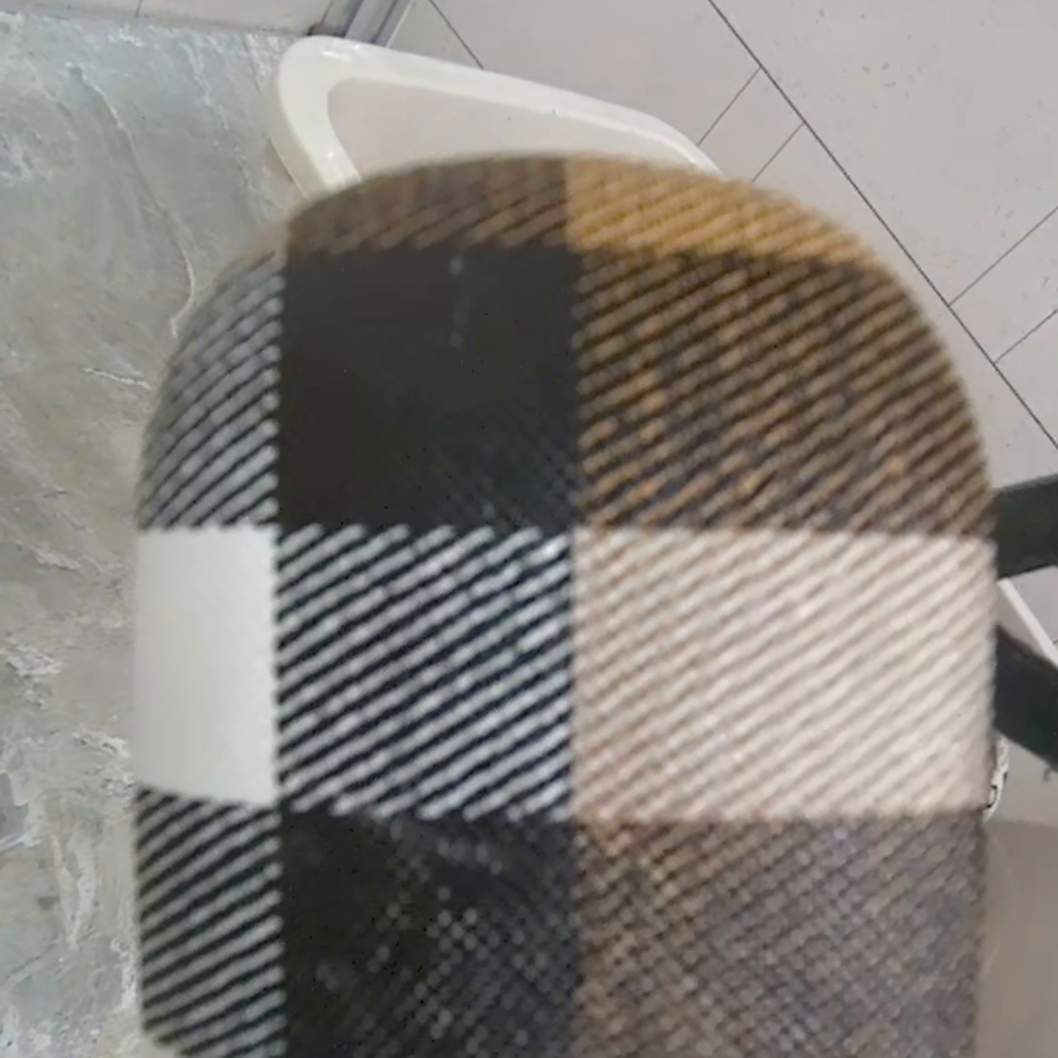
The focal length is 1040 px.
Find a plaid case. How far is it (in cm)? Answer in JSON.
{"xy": [567, 505], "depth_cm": 5.8}
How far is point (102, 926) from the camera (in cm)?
30.3
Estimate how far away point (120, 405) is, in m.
0.401
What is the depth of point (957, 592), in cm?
6.3
